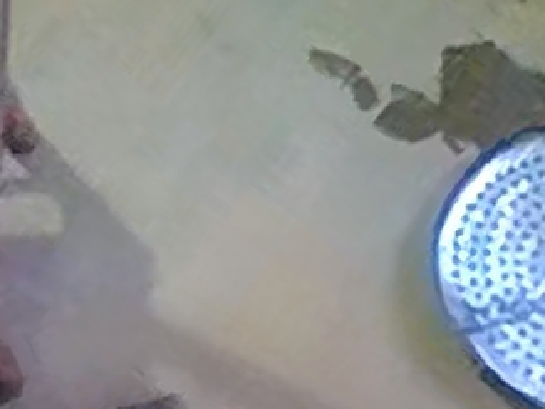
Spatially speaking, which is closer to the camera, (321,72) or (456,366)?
(456,366)

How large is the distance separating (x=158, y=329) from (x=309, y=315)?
7.75 inches

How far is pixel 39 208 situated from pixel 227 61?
1.186 feet

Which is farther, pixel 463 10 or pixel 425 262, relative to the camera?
pixel 463 10

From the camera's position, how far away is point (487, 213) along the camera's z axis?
150.5 centimetres

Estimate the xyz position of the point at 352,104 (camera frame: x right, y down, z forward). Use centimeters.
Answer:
(11.2, -13.9, 159.1)

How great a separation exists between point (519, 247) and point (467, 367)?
6.85 inches

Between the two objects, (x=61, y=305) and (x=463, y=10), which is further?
(x=463, y=10)

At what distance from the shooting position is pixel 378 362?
1485 millimetres

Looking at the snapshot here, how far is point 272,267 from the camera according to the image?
1517 millimetres

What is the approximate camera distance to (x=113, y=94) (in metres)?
1.639

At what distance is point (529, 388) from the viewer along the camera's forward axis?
141.4cm

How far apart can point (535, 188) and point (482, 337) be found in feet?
0.730

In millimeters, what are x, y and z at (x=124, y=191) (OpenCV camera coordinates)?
(-199, -17, 1557)

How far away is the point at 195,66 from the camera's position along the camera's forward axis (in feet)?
5.426

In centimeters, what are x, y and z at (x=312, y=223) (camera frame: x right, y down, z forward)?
(5.4, 2.6, 153.4)

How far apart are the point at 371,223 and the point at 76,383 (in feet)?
1.426

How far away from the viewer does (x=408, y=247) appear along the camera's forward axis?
1.504m

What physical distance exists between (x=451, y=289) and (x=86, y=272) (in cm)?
46.5

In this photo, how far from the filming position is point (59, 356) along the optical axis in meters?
1.445

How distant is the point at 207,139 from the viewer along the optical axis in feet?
5.261
